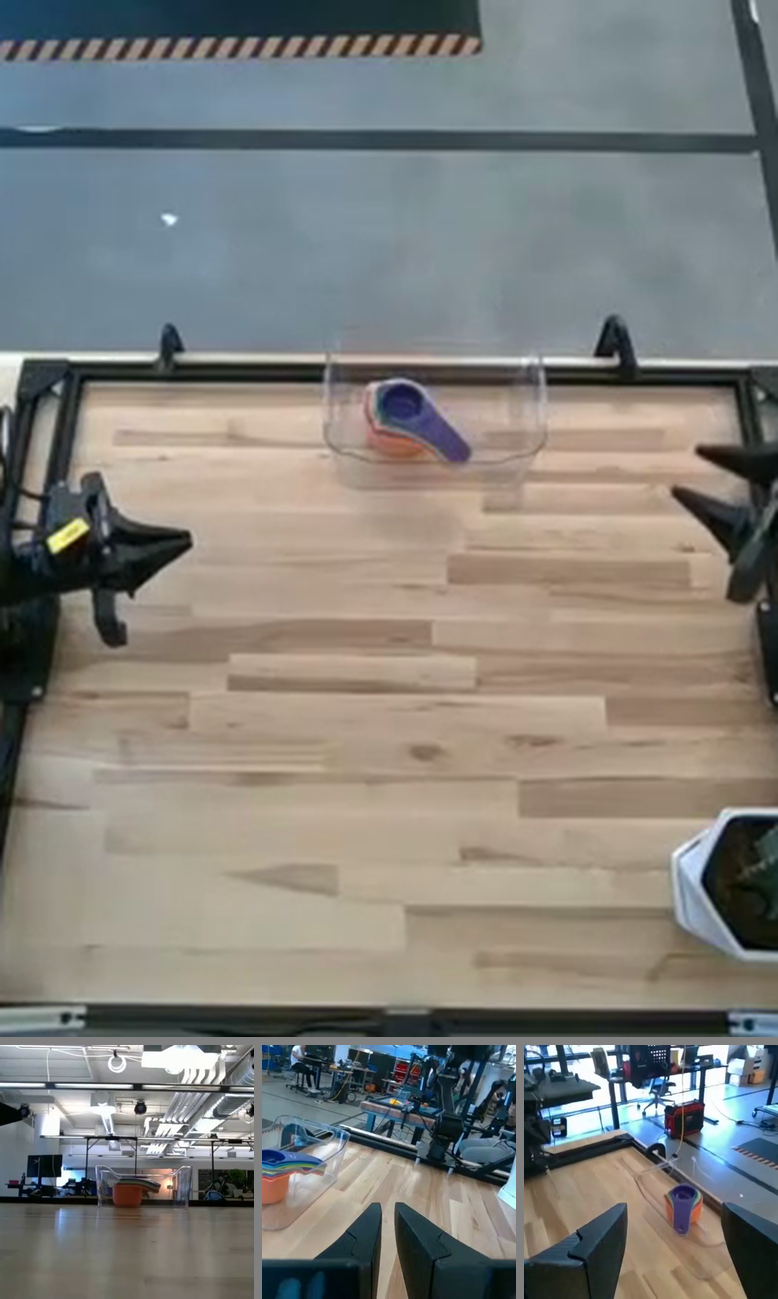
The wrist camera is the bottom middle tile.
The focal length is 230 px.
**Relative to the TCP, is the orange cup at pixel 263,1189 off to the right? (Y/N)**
N

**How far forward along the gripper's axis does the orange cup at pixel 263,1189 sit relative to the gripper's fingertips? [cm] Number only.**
23.3

